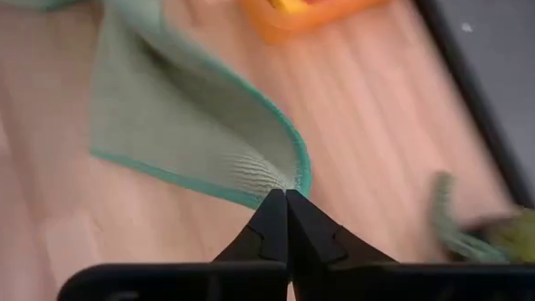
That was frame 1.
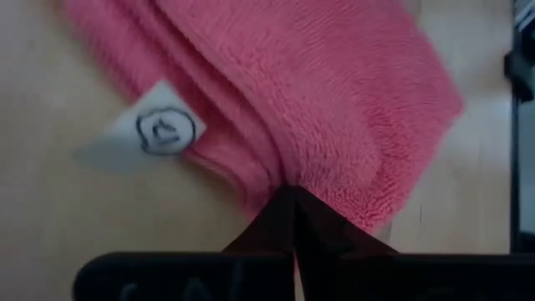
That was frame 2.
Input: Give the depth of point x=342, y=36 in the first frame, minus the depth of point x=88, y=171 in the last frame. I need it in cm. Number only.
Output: 30.3
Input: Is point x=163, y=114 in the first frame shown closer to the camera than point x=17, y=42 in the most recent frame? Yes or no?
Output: No.
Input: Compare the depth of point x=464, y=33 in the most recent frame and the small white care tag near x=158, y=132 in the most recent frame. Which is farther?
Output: point x=464, y=33 in the most recent frame
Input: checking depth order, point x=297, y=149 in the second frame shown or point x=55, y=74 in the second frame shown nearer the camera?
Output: point x=55, y=74 in the second frame shown
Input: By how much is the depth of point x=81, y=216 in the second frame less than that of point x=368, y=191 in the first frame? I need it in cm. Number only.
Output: 27.2
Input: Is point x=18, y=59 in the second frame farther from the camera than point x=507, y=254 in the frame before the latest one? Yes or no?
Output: No.
